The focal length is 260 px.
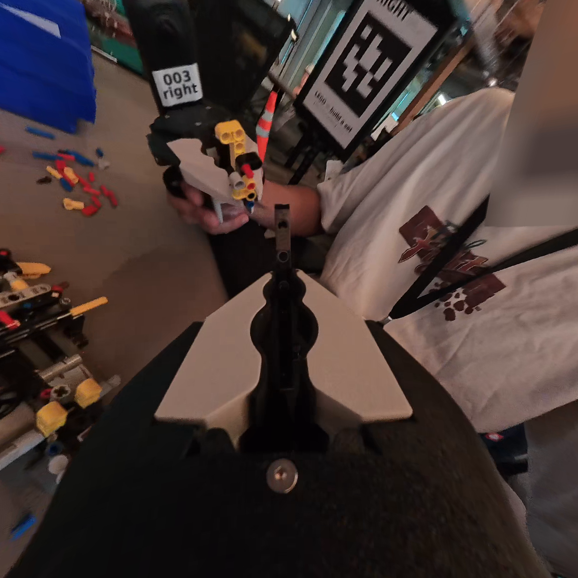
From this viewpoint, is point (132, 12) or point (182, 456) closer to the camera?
point (182, 456)

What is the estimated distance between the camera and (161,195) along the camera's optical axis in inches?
14.56

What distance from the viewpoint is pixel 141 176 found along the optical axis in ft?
1.225

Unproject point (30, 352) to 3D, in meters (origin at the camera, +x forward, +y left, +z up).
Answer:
(0.164, 0.166, -0.041)

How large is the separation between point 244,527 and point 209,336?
0.055 m

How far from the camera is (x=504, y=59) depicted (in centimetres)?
411.5

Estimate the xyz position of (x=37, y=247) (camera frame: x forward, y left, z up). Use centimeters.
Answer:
(22.2, 21.7, 3.4)

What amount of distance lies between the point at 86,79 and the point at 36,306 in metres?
0.297

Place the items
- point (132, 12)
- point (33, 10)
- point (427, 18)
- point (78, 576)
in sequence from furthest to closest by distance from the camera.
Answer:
point (427, 18) → point (33, 10) → point (132, 12) → point (78, 576)

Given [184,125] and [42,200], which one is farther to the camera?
[42,200]

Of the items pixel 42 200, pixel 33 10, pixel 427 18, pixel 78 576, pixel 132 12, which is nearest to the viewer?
pixel 78 576

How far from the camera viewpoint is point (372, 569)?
0.038m

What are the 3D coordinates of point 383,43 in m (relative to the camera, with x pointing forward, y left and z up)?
(0.588, -0.208, 0.539)

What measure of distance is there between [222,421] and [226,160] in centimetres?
22.1

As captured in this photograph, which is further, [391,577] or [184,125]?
[184,125]

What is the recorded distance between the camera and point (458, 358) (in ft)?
0.996

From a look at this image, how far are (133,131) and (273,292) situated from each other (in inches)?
18.97

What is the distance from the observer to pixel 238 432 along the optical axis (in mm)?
70

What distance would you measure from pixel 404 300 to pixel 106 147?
0.469m

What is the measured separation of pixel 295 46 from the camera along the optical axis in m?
4.783

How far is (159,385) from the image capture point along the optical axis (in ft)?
0.231

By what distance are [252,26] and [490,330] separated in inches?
51.40

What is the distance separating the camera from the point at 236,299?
0.349 ft
